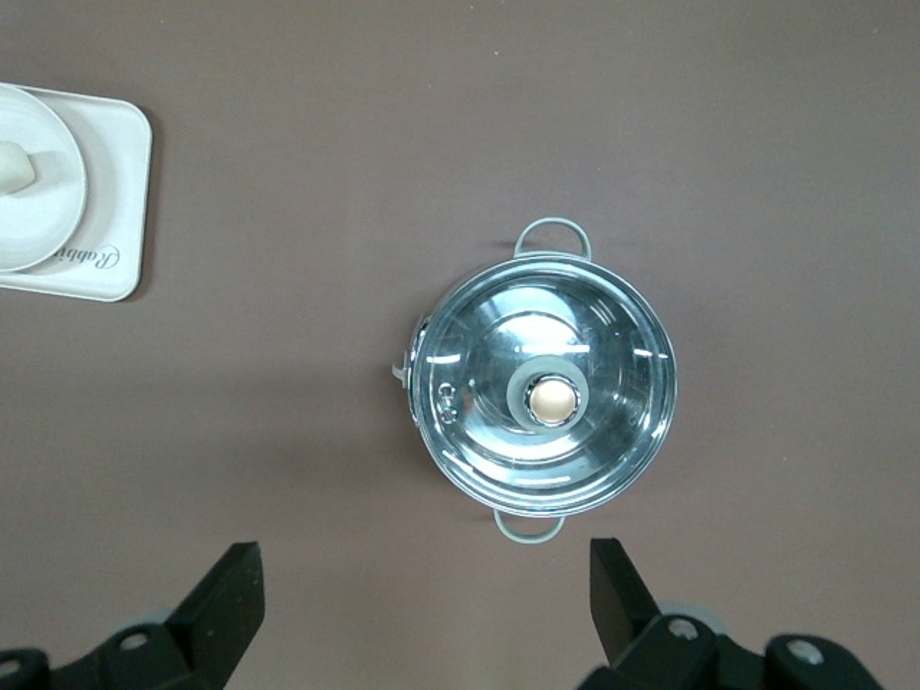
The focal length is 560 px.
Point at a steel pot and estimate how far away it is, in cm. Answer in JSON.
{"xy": [538, 374], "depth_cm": 46.7}
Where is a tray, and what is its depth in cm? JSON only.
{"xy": [97, 265], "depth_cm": 61.9}
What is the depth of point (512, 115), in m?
0.610
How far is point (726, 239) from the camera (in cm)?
62.2
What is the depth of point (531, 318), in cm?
60.5
